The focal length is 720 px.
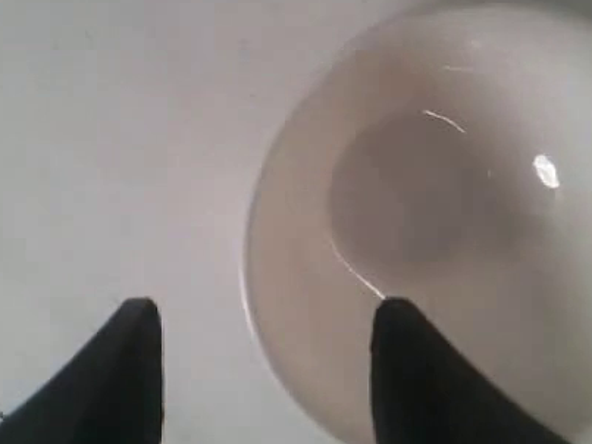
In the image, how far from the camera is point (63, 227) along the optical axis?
0.645ft

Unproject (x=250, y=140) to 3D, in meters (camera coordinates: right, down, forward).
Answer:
(-0.013, -0.023, 0.202)

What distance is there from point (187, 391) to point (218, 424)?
0.014 metres

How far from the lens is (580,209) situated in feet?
0.691

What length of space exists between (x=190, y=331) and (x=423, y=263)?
7.1 cm

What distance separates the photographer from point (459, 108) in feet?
0.694

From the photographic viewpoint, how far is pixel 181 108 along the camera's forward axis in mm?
196

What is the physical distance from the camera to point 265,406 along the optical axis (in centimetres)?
21.9

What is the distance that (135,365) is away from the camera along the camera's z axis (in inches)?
3.68

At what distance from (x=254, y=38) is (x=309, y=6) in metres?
0.018

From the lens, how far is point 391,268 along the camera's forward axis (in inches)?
8.54

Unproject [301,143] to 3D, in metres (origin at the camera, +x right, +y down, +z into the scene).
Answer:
(0.002, -0.022, 0.205)

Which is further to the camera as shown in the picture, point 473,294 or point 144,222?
point 473,294

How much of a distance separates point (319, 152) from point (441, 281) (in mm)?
54

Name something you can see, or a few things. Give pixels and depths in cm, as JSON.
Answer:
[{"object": "white bowl", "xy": [482, 221], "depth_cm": 21.8}]

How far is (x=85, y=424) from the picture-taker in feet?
0.259
